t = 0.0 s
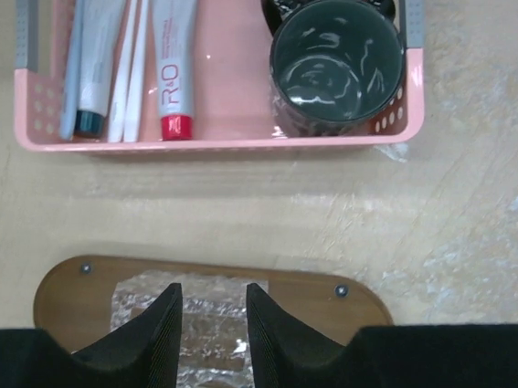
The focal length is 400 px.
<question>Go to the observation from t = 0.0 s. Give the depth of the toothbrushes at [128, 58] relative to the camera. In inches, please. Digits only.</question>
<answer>14.0</answer>
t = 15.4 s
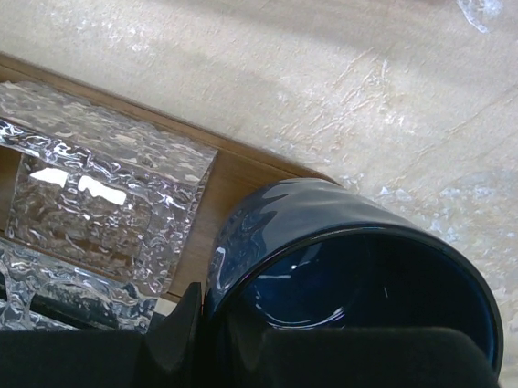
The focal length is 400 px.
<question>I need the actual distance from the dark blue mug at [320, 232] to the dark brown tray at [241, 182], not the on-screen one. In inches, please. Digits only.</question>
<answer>4.1</answer>
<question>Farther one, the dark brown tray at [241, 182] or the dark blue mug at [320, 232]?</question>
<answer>dark brown tray</answer>
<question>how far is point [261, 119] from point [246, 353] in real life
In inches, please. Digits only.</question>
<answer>6.8</answer>
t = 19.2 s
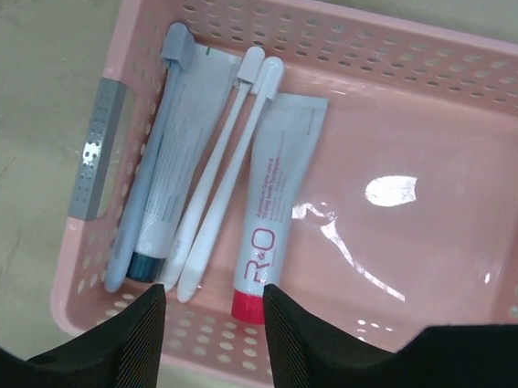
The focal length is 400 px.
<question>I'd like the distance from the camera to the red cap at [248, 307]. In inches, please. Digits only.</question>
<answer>10.5</answer>
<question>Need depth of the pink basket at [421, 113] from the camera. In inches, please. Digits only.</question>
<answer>11.6</answer>
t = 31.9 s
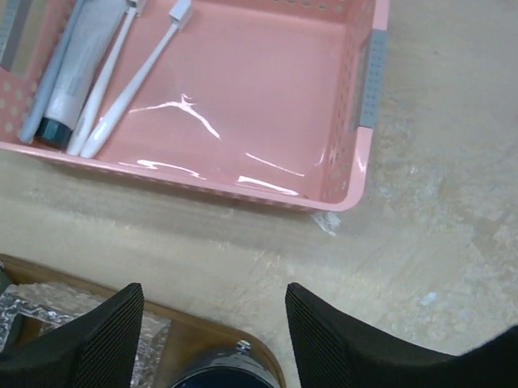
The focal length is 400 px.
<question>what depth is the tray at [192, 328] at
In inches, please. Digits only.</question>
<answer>12.5</answer>
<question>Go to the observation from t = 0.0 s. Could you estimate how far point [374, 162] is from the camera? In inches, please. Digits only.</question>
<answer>14.1</answer>
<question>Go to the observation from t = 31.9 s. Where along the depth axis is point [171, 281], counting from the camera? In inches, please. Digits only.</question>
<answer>13.7</answer>
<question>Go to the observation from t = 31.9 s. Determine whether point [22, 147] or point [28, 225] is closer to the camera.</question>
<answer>point [22, 147]</answer>
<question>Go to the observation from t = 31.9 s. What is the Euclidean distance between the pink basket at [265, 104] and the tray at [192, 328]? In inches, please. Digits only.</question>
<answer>8.3</answer>
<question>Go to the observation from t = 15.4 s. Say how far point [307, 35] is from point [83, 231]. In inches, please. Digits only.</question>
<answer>6.6</answer>
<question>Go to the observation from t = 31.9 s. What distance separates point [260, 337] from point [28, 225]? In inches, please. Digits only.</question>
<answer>9.2</answer>
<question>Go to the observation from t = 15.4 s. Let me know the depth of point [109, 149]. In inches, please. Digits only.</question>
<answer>5.2</answer>
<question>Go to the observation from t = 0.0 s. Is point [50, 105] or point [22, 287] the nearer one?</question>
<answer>point [50, 105]</answer>
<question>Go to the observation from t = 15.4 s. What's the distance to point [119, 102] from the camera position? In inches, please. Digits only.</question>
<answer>7.9</answer>
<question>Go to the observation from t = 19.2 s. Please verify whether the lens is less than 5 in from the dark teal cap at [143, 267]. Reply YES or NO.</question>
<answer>NO</answer>
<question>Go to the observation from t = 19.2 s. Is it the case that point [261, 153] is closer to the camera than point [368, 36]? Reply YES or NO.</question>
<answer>NO</answer>
